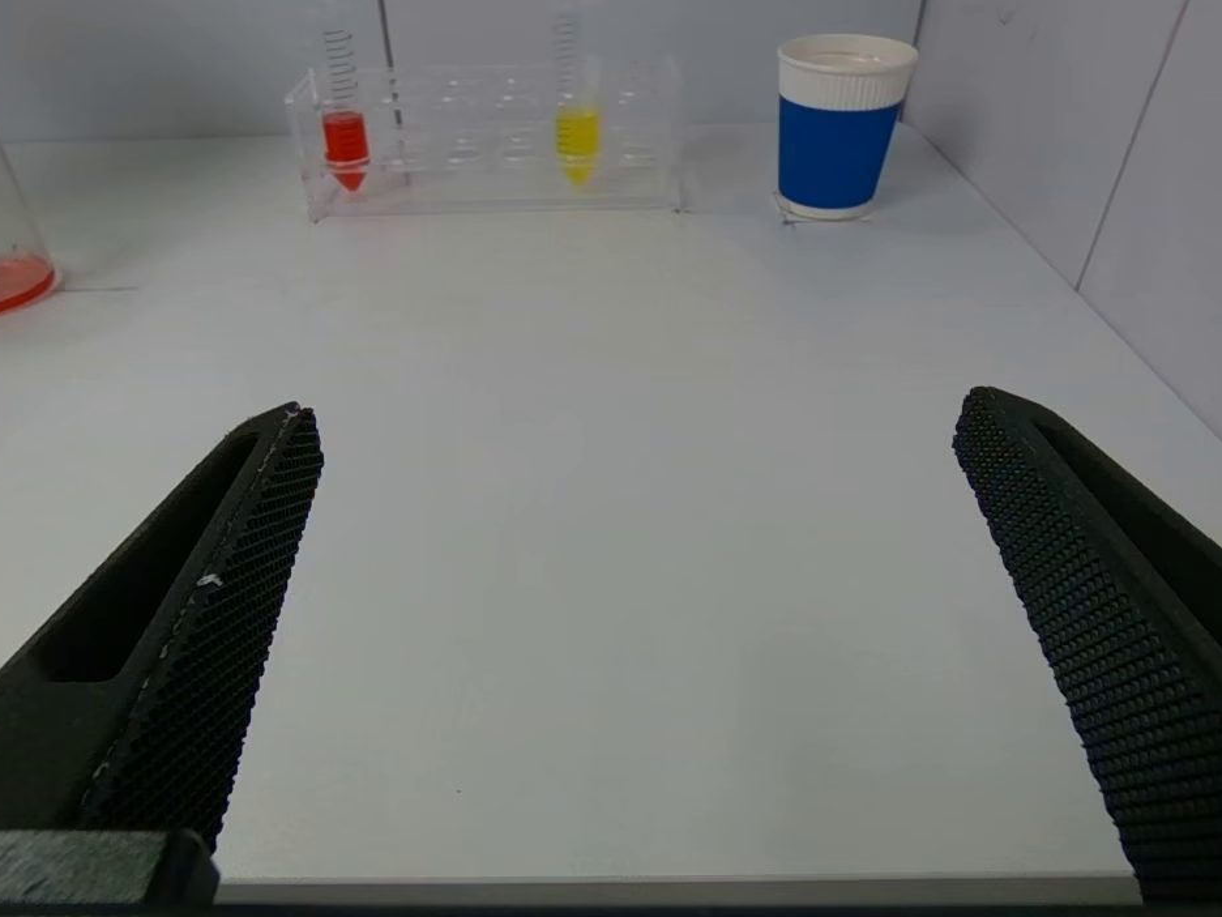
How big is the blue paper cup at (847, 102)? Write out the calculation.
Real span ~ 11.1 cm
Opposite edges: (847, 34), (847, 217)
Apparent span = 217 - 34 = 183 px
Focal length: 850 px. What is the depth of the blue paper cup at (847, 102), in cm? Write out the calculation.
Depth = focal length * real span / apparent span = 850 * 11.1 / 183 = 51.6 cm
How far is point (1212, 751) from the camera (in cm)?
7.3
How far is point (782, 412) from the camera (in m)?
0.370
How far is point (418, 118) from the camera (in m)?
0.672
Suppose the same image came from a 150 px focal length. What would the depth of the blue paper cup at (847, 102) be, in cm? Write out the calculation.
Depth = focal length * real span / apparent span = 150 * 11.1 / 183 = 9.1 cm
